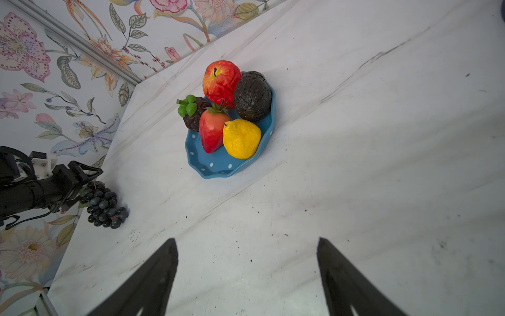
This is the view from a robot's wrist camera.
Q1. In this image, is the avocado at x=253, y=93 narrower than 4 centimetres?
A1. Nope

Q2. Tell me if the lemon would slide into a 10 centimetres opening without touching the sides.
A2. Yep

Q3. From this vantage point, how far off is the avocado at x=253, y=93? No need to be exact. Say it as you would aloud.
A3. Twenty-five centimetres

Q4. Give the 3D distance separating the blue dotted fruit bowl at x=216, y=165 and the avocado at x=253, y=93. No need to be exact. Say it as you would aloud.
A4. Thirteen centimetres

